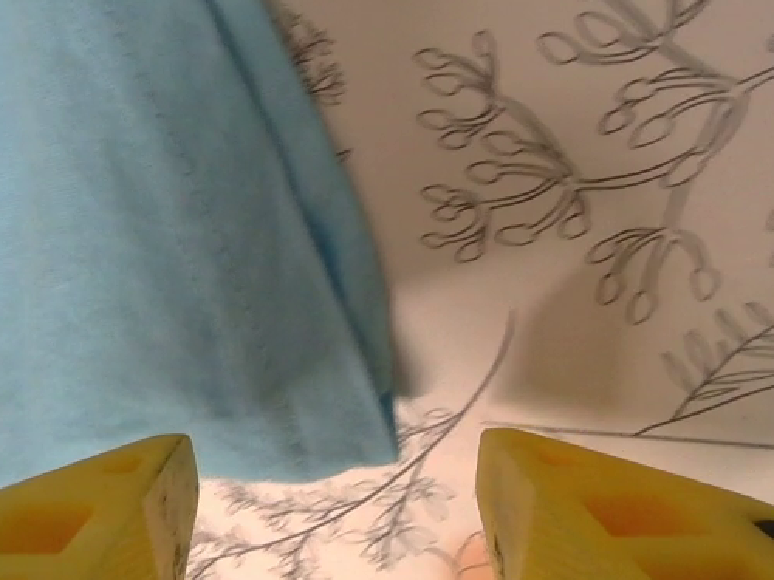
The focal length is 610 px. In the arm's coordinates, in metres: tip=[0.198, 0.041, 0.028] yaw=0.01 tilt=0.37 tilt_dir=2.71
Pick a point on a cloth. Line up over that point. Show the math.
Cloth: at (45, 169)
Spot straight below the gripper: (366, 400)
Offset right in the image ~ -0.066 m
Offset up in the image ~ 0.040 m
Image right, in the arm's axes = (cos(yaw), sin(yaw)) = (cos(0.01), sin(0.01)) = (1.000, 0.010)
Image up, in the arm's axes = (-sin(yaw), cos(yaw)) = (-0.010, 1.000)
Move = offset right * image right + offset up * image up = -0.066 * (1.000, 0.010) + 0.040 * (-0.010, 1.000) = (-0.066, 0.039) m
Goal = tip + move = (0.198, 0.041) + (-0.066, 0.039) = (0.132, 0.080) m
Length of the move = sqrt((-0.066)**2 + 0.039**2) = 0.077 m
Already lined up (within 0.02 m)? 0.077 >= 0.02, so no
